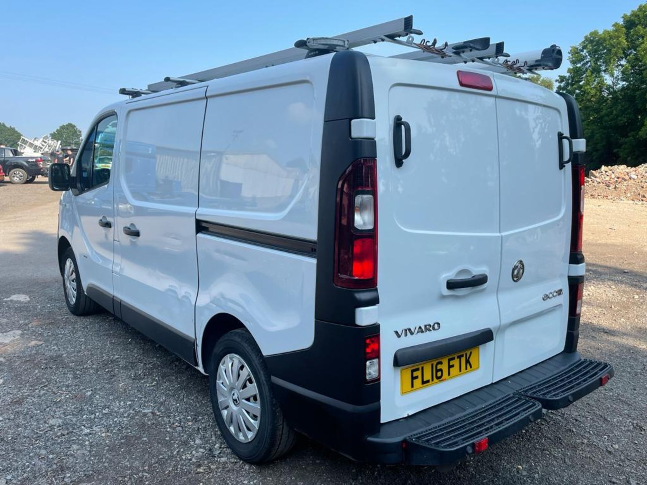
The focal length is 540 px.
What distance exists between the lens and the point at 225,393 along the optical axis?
3174mm

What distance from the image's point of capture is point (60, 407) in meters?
3.76

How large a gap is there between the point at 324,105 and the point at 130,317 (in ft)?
9.04

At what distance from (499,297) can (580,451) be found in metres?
1.13

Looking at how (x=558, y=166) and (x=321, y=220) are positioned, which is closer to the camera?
(x=321, y=220)

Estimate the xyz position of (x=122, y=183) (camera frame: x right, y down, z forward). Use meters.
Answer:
(-1.61, -0.48, 4.33)

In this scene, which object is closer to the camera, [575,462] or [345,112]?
[345,112]

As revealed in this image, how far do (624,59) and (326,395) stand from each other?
160 feet

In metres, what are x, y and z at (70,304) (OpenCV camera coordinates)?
(-2.75, 0.68, 5.86)

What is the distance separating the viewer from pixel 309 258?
2490 millimetres

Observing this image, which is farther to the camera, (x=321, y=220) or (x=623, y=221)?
(x=623, y=221)

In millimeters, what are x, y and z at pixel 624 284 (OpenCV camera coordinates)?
(4034, 567, 7219)

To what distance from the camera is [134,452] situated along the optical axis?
320 centimetres

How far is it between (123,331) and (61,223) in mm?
1487

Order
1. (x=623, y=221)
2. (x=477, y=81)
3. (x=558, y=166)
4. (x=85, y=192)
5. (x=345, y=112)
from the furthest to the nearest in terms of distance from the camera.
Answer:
(x=623, y=221)
(x=85, y=192)
(x=558, y=166)
(x=477, y=81)
(x=345, y=112)

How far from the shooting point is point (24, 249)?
1005 cm

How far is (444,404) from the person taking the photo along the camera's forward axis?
8.96 ft

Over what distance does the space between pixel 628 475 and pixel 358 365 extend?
1821 mm

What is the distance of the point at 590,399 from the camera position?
3900 millimetres

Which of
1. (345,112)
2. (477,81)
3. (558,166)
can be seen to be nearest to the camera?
(345,112)

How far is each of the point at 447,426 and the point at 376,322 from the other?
0.64 m

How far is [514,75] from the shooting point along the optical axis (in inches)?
151

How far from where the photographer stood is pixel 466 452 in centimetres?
234
